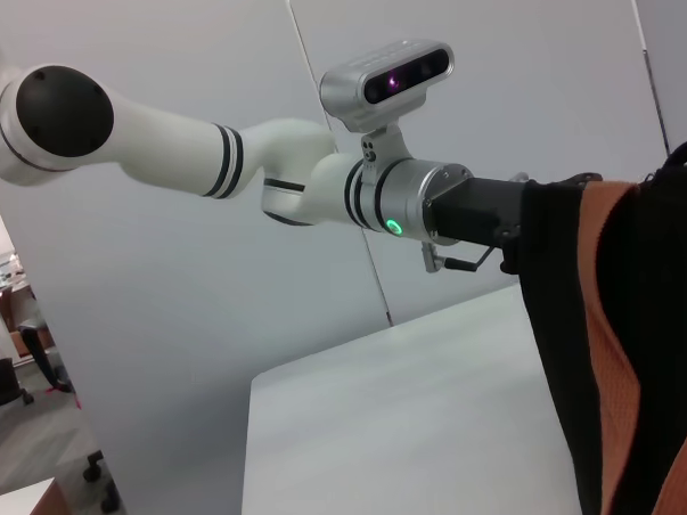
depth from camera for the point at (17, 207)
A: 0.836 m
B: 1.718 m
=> A
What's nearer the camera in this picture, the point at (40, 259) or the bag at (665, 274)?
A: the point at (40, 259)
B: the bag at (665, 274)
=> B
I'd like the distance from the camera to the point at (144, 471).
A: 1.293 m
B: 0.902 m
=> B
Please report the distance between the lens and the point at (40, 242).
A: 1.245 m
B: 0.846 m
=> B
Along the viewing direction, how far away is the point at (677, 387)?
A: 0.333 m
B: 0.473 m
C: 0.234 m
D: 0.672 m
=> C
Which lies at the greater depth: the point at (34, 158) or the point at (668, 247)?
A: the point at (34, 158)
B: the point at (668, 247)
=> A
